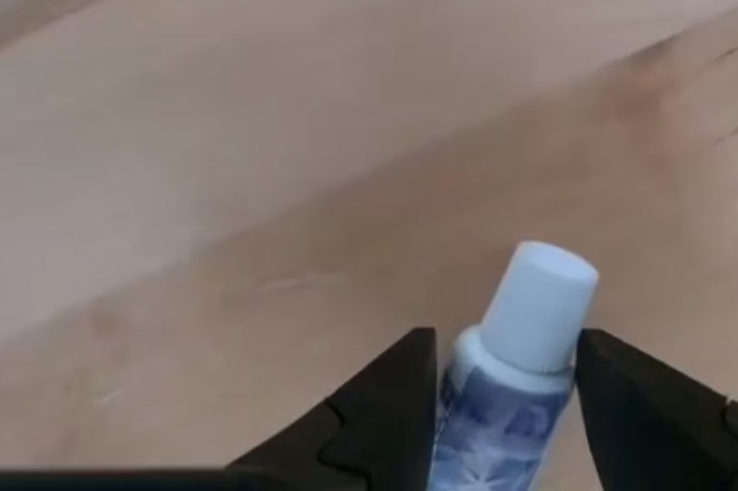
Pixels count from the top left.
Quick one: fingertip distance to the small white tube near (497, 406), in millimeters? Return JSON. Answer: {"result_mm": 10}
